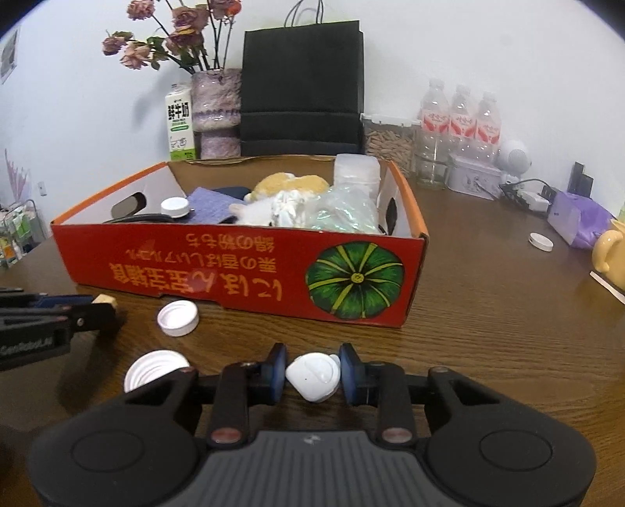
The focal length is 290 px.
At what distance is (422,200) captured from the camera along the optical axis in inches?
17.29

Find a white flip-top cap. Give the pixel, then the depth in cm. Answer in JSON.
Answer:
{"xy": [312, 375], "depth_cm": 12.4}

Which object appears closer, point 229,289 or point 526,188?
point 229,289

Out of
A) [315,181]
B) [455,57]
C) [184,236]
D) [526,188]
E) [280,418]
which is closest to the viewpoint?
[280,418]

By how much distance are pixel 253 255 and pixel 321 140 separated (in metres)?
0.457

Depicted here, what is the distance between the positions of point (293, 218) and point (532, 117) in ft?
2.262

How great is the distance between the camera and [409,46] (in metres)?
0.465

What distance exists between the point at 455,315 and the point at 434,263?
80mm

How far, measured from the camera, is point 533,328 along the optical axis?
19.4 centimetres

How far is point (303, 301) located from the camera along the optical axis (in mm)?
196

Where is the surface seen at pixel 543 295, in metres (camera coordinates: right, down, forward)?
(0.239, 0.015, 0.231)

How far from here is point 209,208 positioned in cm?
29.2

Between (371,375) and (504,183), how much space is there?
61.0cm

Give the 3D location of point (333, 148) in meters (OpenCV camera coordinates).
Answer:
(0.040, -0.270, 0.544)

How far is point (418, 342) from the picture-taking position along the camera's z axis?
190 millimetres

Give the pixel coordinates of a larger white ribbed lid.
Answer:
[154, 369]

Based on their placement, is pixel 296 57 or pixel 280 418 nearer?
pixel 280 418

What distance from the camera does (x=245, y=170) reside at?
37.8cm

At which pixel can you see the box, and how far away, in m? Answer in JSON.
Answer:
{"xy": [234, 269], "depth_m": 0.188}

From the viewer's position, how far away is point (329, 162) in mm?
352
